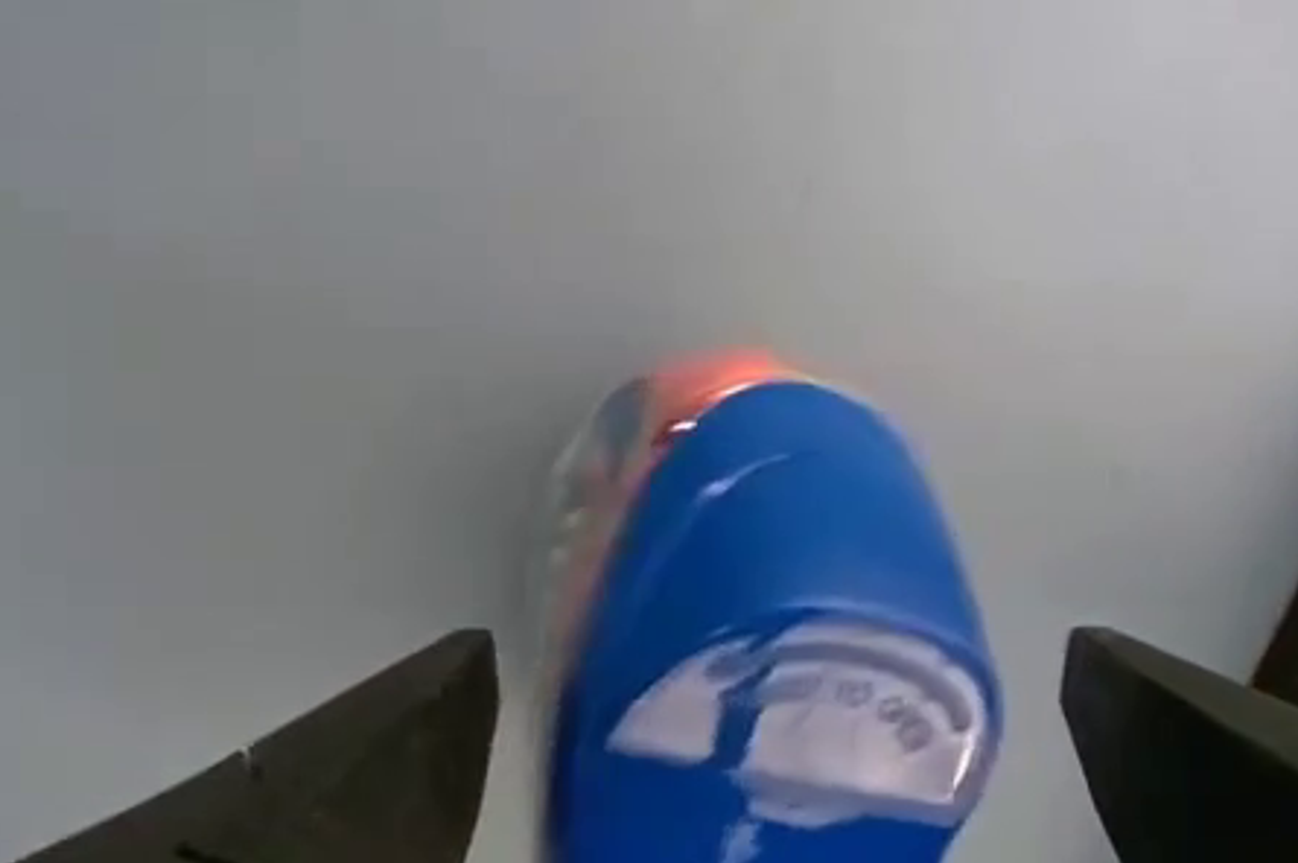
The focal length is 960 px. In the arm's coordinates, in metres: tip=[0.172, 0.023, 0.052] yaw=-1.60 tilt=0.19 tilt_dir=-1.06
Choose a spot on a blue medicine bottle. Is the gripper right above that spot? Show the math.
Blue medicine bottle: pixel (765, 701)
Where the gripper would land: (807, 685)
Offset right in the picture ≈ -0.010 m
Offset up in the picture ≈ 0.010 m
Picture right, in the arm's axes = (cos(yaw), sin(yaw)) = (cos(-1.60), sin(-1.60)) = (-0.029, -1.000)
Picture up, in the arm's axes = (-sin(yaw), cos(yaw)) = (1.000, -0.029)
Move = offset right × picture right + offset up × picture up = -0.010 × (-0.029, -1.000) + 0.010 × (1.000, -0.029) = (0.010, 0.010) m
New position = tip + move = (0.172, 0.023) + (0.010, 0.010) = (0.182, 0.033) m
Length of the move = √(0.010² + 0.010²) = 0.014 m
Lined up (within 0.02 m)? 0.014 < 0.02, so yes
